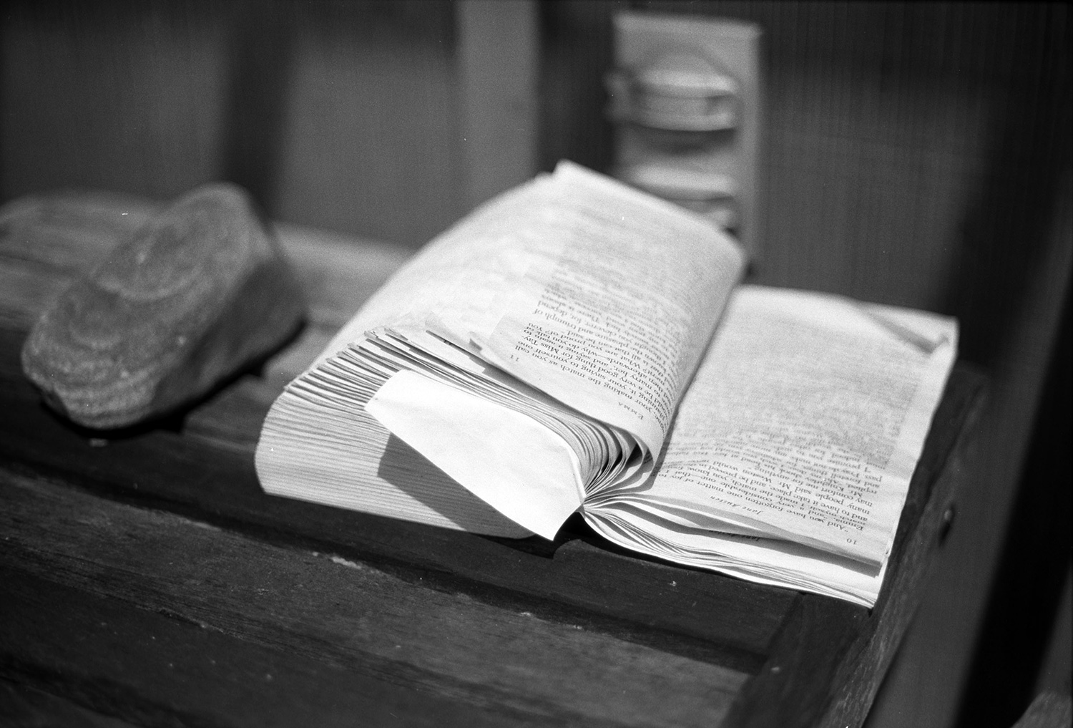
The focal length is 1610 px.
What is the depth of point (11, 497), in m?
0.500
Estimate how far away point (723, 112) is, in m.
0.672
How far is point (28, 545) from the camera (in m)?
0.478
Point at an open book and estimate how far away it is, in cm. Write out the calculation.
Position in the image: (621, 393)
Edges: (315, 361), (927, 425)
Size in the image = sqrt((927 - 315)^2 + (425 - 361)^2) = 615 px
True size: about 18.4 cm
Distance from the camera = focal length * true size / size in the image = 1610 * 18.4 / 615 = 48.2 cm
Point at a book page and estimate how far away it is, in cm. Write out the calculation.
Position in the image: (804, 422)
Edges: (652, 509), (955, 326)
Size in the image = sqrt((955 - 652)^2 + (509 - 326)^2) = 354 px
True size: about 11.1 cm
Distance from the camera = focal length * true size / size in the image = 1610 * 11.1 / 354 = 50.5 cm
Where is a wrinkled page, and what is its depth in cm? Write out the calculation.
Position in the image: (485, 453)
Edges: (382, 386), (579, 505)
Size in the image = sqrt((579 - 382)^2 + (505 - 386)^2) = 230 px
True size: about 6.5 cm
Distance from the camera = focal length * true size / size in the image = 1610 * 6.5 / 230 = 45.5 cm
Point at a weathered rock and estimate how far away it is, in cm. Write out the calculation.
Position in the image: (167, 313)
Edges: (44, 396), (274, 240)
Size in the image = sqrt((274 - 44)^2 + (396 - 240)^2) = 278 px
True size: about 9.5 cm
Distance from the camera = focal length * true size / size in the image = 1610 * 9.5 / 278 = 55.0 cm
